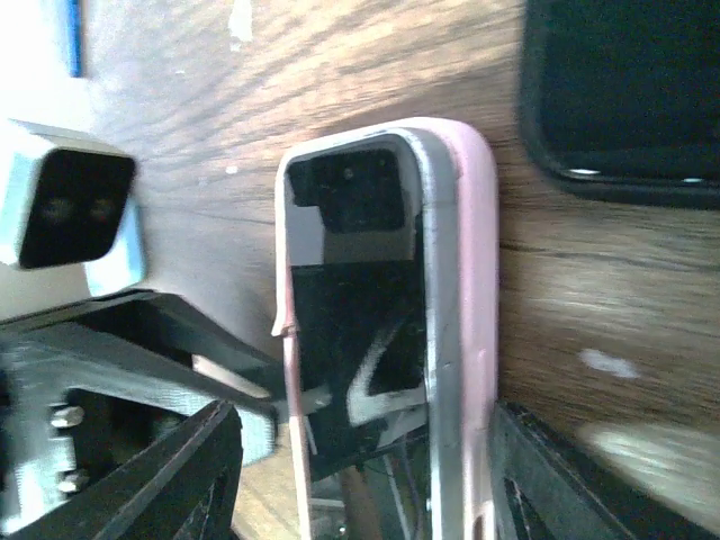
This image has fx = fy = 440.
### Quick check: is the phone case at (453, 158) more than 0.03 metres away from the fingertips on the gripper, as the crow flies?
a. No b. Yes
b

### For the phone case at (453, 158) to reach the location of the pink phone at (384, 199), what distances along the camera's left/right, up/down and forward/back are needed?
left 0.013 metres, down 0.007 metres, forward 0.008 metres

